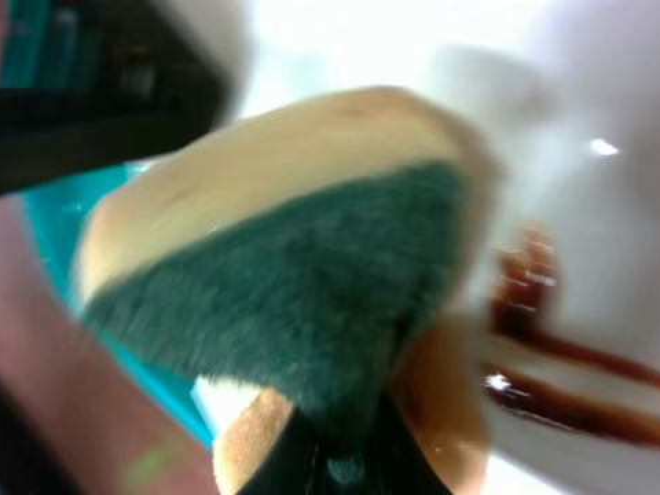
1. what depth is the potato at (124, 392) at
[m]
I don't see any potato in this image.
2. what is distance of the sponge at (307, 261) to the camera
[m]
0.065 m
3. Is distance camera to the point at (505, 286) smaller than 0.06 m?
no
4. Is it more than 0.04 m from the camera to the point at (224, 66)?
yes
